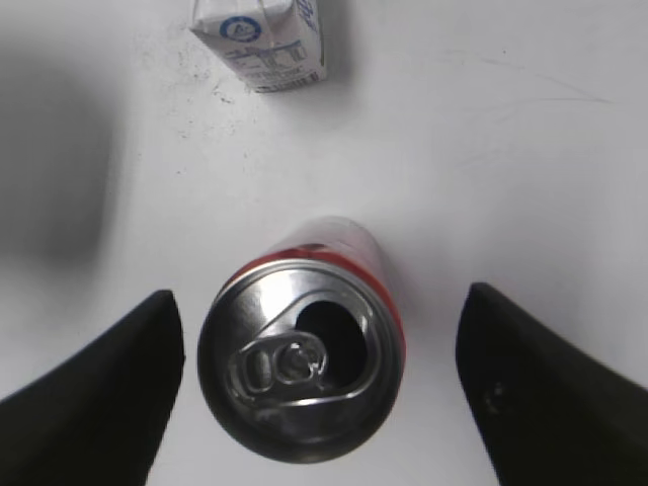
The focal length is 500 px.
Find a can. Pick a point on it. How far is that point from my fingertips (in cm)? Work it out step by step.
Where the fingertips would meet: pixel (321, 328), depth: about 12.1 cm
Can: pixel (302, 343), depth: about 12.5 cm
Forward = object depth - fingertip depth = 12.5 - 12.1 = 0.4 cm
Right of the fingertips: about -0.5 cm
Down from the fingertips: about 0.5 cm
Distance = sqrt(forward^2 + right^2 + down^2) = sqrt(0.4^2 + (-0.5)^2 + 0.5^2) = 0.8 cm
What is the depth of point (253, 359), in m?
0.13
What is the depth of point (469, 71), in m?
0.26
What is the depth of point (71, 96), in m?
0.27
